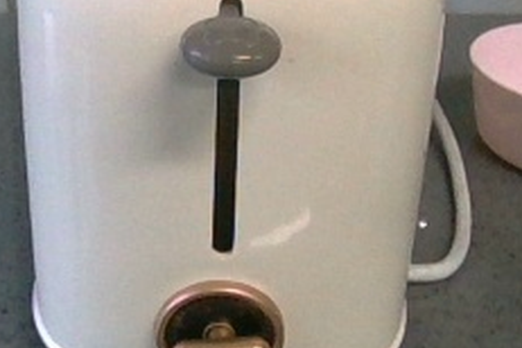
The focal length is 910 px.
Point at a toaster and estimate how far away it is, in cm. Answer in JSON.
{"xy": [231, 46], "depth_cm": 20.5}
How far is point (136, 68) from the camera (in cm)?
23.4
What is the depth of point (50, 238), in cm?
27.5
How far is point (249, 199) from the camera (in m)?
0.250
